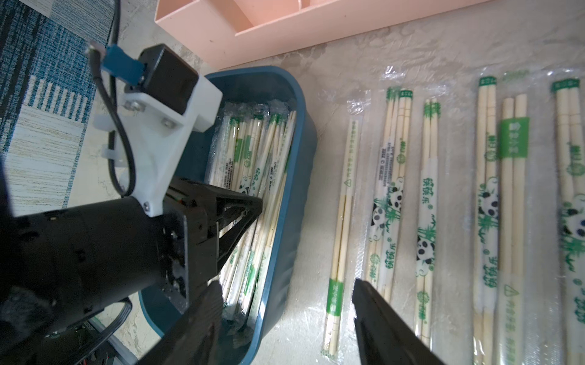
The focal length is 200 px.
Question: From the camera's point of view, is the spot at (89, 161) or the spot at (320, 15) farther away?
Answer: the spot at (89, 161)

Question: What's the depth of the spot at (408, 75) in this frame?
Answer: approximately 18.9 centimetres

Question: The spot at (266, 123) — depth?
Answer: approximately 23.8 centimetres

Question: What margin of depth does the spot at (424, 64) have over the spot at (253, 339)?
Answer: approximately 3.8 centimetres

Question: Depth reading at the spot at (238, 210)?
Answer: approximately 19.3 centimetres

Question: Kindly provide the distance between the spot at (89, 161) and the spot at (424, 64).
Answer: approximately 69.0 centimetres

